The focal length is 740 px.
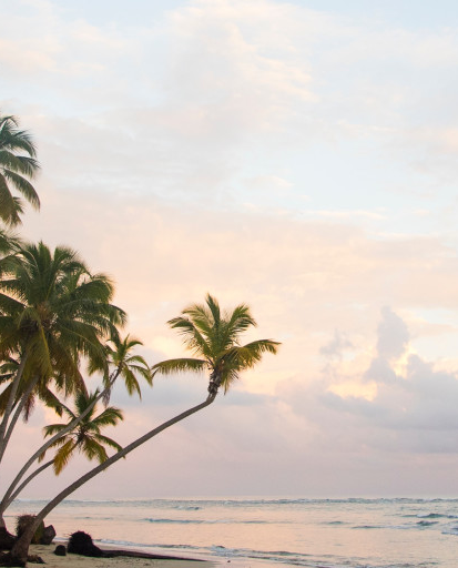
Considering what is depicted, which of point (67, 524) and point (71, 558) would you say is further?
point (67, 524)

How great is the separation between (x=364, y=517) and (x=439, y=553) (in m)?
40.3

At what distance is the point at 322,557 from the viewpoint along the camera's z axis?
118ft

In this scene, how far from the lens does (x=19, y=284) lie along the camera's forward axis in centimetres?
2605

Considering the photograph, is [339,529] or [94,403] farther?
[339,529]

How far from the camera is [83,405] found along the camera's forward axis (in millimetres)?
33330

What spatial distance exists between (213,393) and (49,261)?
308 inches

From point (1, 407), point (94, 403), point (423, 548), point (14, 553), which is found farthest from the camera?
point (423, 548)

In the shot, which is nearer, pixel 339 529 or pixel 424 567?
pixel 424 567

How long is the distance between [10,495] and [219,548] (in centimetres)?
1590

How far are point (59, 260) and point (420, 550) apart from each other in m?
24.5

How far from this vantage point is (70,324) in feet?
85.3

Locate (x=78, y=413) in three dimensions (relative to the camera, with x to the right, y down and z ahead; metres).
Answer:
(-6.47, 5.49, 33.68)

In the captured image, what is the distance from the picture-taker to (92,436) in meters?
34.5

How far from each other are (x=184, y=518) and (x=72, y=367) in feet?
184

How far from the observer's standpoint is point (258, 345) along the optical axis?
23144 mm

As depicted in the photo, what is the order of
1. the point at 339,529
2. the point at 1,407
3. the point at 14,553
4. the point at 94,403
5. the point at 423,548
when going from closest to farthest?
the point at 14,553 → the point at 94,403 → the point at 1,407 → the point at 423,548 → the point at 339,529

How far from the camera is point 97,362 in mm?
26832

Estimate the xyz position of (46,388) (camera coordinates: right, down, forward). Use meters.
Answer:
(-7.16, 4.03, 30.64)

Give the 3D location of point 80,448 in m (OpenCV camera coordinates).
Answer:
(-6.50, 7.16, 34.58)

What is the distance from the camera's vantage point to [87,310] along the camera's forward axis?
25.9 meters

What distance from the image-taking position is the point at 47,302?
1014 inches

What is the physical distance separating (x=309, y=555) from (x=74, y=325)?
18368mm
